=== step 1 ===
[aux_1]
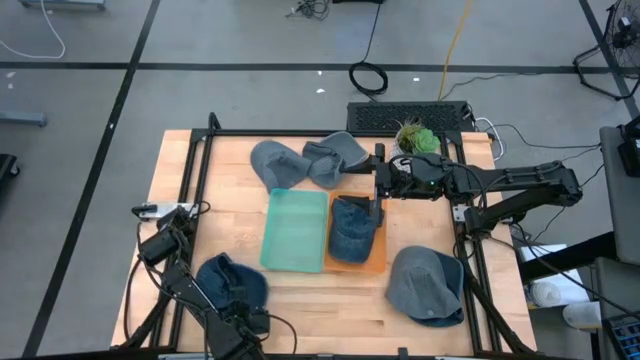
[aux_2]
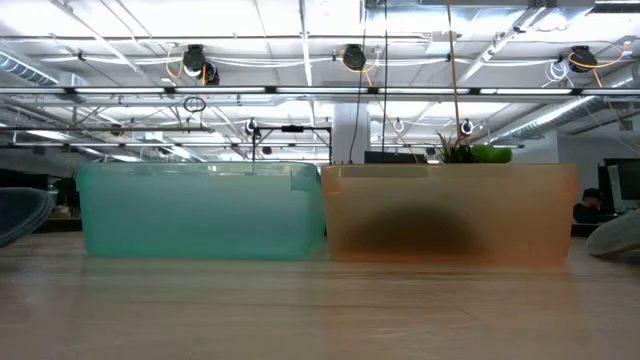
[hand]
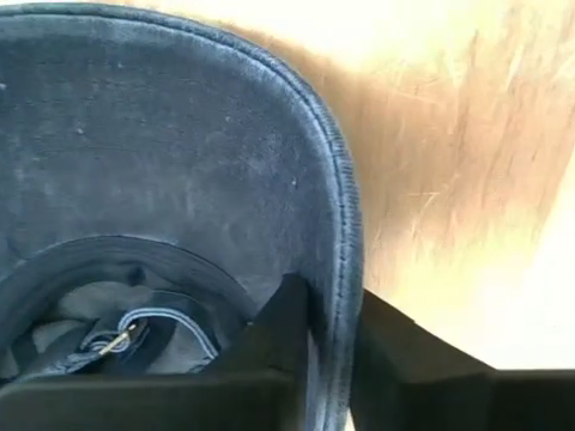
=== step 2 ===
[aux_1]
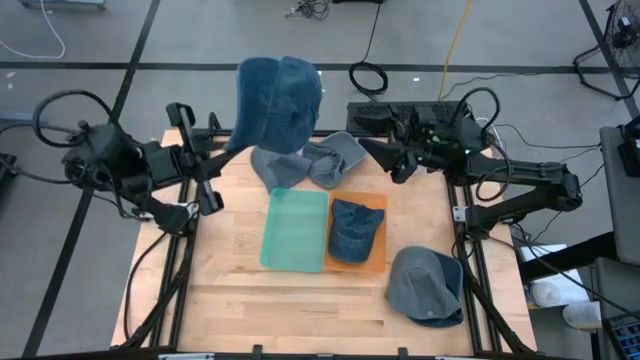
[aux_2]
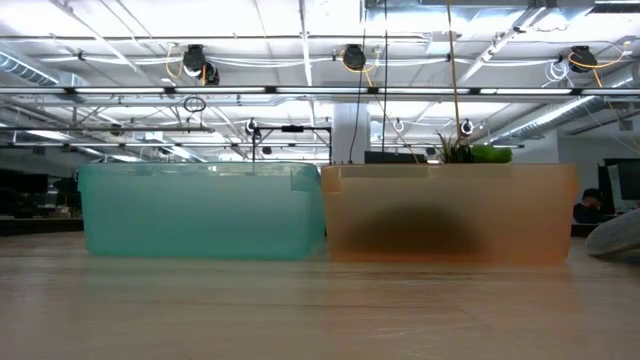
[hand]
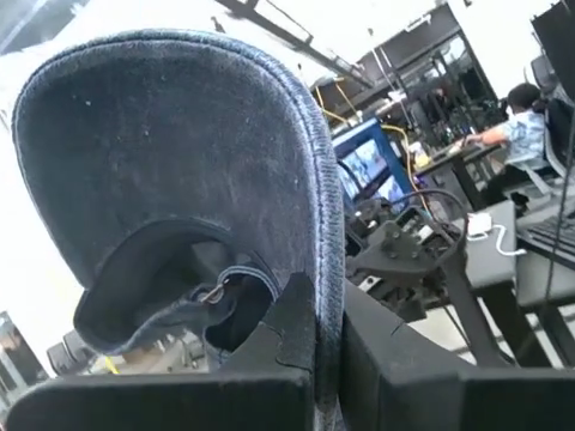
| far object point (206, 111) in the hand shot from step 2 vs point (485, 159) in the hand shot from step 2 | point (485, 159) in the hand shot from step 2 |
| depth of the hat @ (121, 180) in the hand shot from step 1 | 12.7 cm |
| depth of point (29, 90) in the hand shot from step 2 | 12.1 cm |
